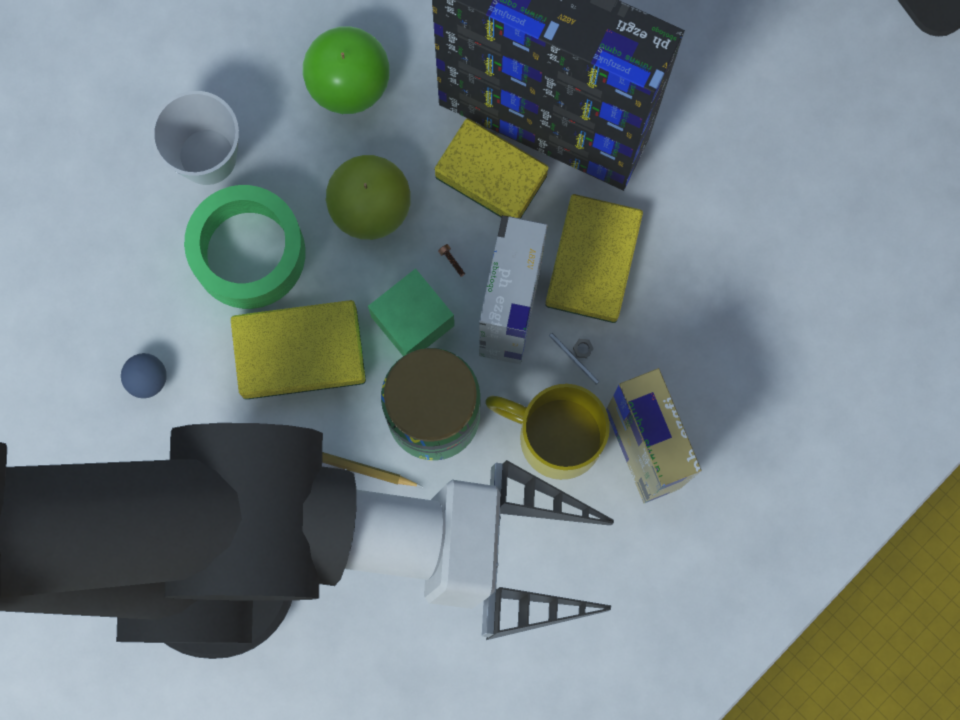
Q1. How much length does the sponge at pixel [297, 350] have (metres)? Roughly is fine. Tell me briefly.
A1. 0.1 metres end to end.

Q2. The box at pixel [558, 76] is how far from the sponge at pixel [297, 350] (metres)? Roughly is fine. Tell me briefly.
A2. About 0.4 metres apart.

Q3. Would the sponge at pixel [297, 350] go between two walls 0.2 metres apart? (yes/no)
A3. yes

